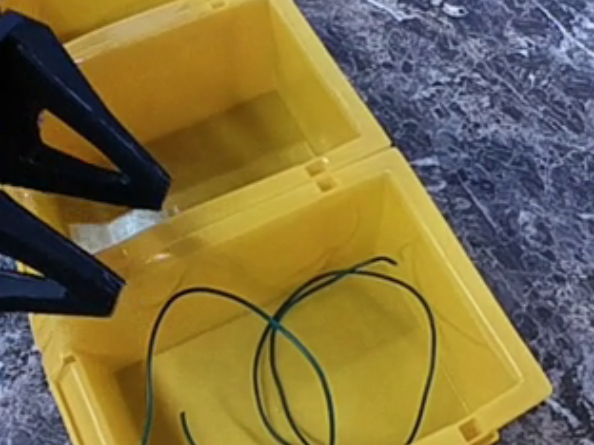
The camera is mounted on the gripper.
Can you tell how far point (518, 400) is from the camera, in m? Approximately 0.216 m.
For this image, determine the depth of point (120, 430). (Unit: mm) Roughly 266 mm from the viewpoint.
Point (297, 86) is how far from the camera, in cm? Point (297, 86) sits about 33.6 cm away.
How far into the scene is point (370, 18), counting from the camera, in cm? Maybe 41.3 cm.
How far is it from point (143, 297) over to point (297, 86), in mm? Looks like 141 mm.
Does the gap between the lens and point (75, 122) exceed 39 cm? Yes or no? No.
